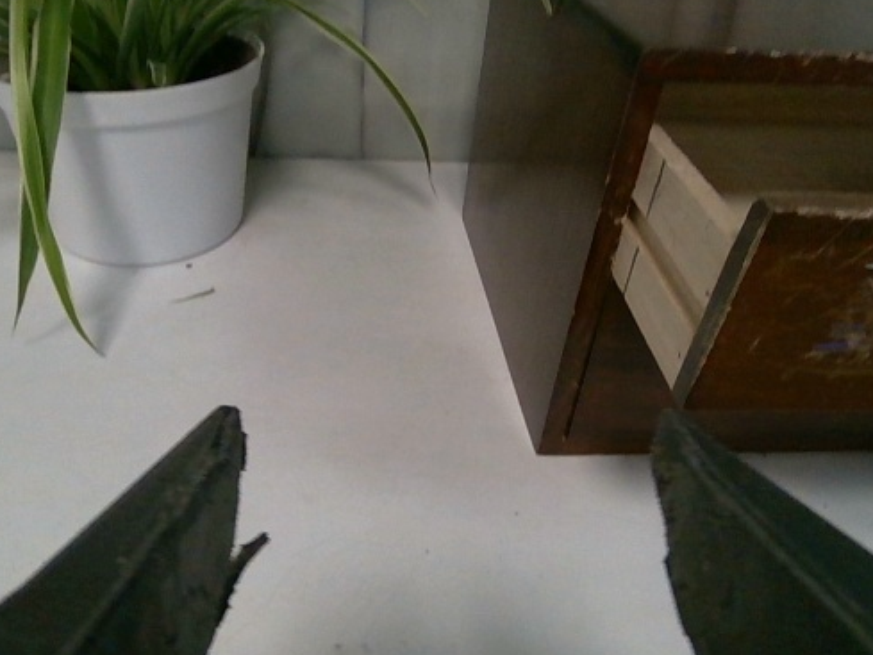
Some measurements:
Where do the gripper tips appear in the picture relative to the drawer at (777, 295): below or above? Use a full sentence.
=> In the picture, the gripper tips are below the drawer at (777, 295).
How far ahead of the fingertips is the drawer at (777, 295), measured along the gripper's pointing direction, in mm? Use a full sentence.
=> The forward distance from the fingertips along the gripper's axis to the drawer at (777, 295) is 96 mm.
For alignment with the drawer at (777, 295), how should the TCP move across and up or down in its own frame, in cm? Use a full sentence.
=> In the gripper frame, pointing the fingers straight at the drawer at (777, 295) calls for a shift of 10.5 cm to the right and 2.9 cm down.
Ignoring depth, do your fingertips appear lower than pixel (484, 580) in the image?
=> No.
